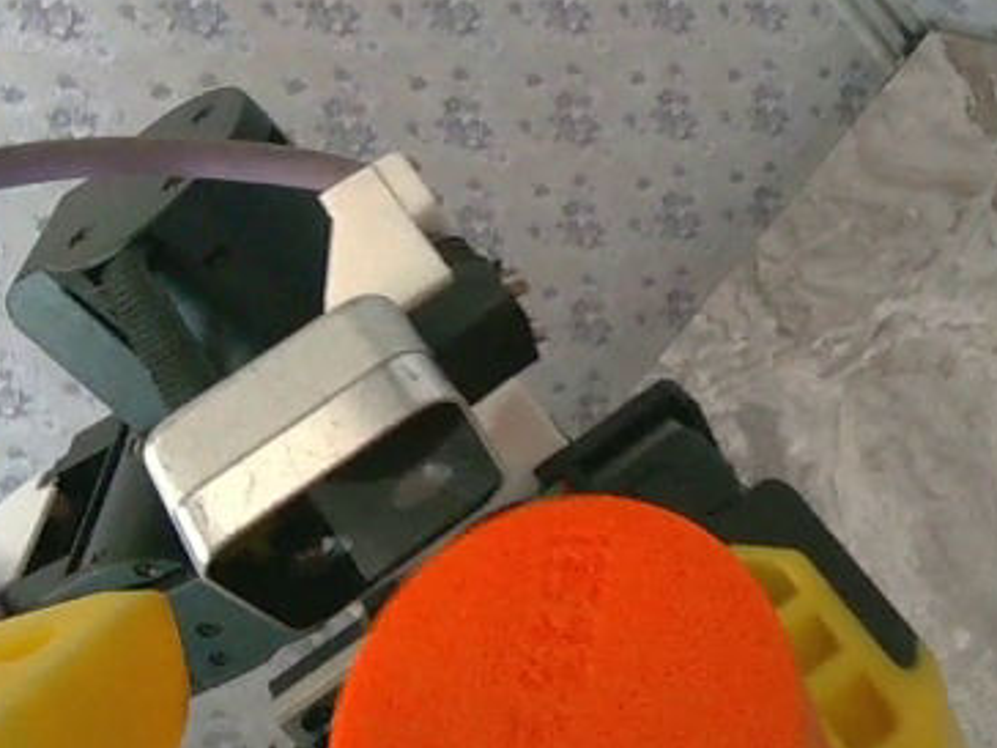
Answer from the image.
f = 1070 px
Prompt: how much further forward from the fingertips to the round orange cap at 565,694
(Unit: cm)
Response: 0.8 centimeters

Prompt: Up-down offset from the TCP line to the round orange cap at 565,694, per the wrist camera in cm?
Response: 1.6 centimeters down

